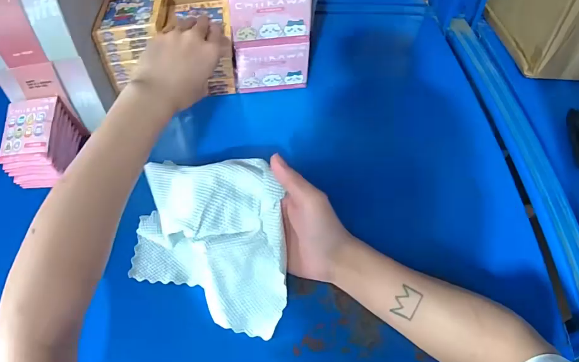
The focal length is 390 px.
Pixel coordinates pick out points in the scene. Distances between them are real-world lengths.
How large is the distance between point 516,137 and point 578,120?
0.143m

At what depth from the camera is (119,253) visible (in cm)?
38.8

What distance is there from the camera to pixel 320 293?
0.380 meters

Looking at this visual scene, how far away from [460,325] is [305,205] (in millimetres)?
180

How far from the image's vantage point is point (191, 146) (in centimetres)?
48.1

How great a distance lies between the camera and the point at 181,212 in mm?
362

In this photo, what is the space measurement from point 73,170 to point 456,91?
0.510 metres

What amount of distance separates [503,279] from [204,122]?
415 mm

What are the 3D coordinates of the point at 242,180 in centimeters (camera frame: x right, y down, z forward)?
(-4.6, 0.0, 38.1)

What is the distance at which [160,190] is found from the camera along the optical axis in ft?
1.297

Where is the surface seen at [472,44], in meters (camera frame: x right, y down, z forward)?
(0.318, -0.235, 0.590)

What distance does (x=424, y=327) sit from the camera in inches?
12.70

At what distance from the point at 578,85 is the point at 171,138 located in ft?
2.223

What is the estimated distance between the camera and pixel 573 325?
0.342m

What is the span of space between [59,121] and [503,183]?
1.821 feet

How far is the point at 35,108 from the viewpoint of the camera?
0.382m

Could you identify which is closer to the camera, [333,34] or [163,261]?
[163,261]

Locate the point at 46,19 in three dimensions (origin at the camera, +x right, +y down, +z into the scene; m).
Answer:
(-0.243, -0.152, 0.302)

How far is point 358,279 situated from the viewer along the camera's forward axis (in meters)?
0.351

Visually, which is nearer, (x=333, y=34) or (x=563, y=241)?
(x=563, y=241)
